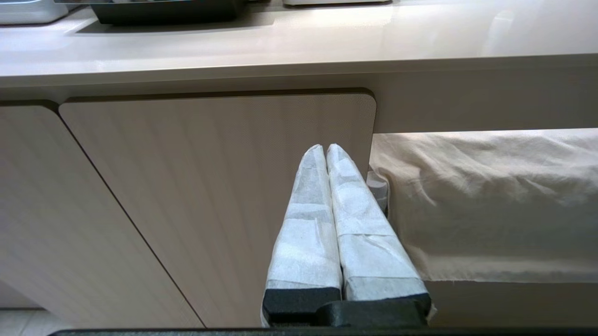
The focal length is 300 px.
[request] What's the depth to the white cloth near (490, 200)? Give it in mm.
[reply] About 647 millimetres.
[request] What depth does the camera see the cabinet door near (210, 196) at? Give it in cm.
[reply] Somewhere near 48.6 centimetres.
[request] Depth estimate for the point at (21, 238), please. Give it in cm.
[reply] 58.5 centimetres, roughly.
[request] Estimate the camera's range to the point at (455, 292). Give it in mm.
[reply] It's about 717 millimetres away.
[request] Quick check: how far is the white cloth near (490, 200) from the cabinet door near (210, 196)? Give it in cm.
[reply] Just about 57.1 centimetres.
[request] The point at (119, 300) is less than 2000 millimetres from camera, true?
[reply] yes
